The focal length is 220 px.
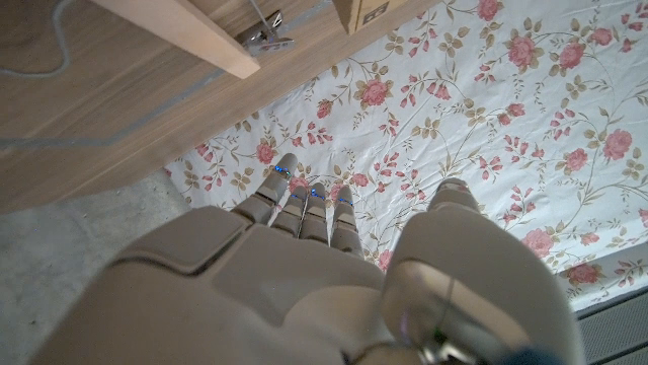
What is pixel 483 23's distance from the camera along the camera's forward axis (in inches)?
19.55

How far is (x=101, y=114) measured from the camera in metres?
0.23

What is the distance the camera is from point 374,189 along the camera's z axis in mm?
588

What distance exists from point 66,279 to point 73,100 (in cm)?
35.0

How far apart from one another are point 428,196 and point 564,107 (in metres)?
0.35

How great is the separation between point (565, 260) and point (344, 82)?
2.355ft

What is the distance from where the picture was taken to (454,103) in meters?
0.53

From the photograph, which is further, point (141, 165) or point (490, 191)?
point (490, 191)

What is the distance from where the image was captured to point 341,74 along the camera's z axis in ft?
1.73

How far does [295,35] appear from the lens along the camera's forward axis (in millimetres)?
295

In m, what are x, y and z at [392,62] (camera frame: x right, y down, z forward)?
(0.149, -0.273, 0.520)

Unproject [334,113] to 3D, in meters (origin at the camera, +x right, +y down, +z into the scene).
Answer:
(0.016, -0.174, 0.549)

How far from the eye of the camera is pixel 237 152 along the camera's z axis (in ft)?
1.90

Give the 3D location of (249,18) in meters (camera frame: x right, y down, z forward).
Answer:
(-0.076, -0.153, 0.217)

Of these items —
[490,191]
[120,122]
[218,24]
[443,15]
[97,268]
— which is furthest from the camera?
[490,191]

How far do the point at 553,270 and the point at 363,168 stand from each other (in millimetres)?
578

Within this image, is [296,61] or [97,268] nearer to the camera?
[296,61]

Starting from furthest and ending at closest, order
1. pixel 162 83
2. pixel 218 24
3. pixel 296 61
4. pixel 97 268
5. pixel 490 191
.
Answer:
pixel 490 191, pixel 97 268, pixel 296 61, pixel 162 83, pixel 218 24

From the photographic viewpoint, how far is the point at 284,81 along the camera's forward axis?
441 millimetres

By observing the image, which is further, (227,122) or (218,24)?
(227,122)

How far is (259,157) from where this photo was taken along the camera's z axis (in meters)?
0.58

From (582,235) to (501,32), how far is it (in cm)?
50.8

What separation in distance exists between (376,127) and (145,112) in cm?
44.3
